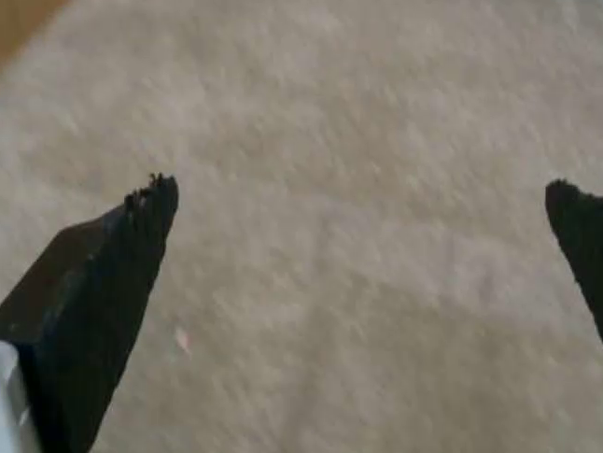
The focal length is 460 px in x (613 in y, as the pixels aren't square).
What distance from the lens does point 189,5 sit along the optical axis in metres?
0.524

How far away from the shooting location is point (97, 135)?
41.2 centimetres

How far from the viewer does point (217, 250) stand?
0.347 metres

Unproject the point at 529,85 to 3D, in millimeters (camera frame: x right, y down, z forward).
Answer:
(238, -110, 454)

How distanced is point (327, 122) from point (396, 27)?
0.153 meters

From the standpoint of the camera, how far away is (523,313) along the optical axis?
31.9 cm

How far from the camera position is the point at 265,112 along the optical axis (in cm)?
42.9

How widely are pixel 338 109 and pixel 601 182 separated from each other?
0.793 ft

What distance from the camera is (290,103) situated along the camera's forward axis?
0.436 metres

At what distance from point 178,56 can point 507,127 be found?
1.098ft

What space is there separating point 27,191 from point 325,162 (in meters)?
0.244

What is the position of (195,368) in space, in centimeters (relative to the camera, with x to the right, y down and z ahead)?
(-6.7, 6.8, 30.0)

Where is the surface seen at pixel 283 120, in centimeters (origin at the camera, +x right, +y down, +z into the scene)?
(-1.6, -7.4, 42.3)

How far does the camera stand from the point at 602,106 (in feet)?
1.439

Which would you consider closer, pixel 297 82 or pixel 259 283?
pixel 259 283

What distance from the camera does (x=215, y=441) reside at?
0.276 meters

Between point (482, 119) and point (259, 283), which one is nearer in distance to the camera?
point (259, 283)

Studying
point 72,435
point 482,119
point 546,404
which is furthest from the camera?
point 482,119

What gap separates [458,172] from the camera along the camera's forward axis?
0.390m

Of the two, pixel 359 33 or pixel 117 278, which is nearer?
pixel 117 278

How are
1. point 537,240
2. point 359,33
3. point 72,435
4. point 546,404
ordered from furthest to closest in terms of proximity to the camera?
point 359,33
point 537,240
point 546,404
point 72,435

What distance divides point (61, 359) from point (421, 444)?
0.242 m

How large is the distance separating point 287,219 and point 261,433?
0.425 ft
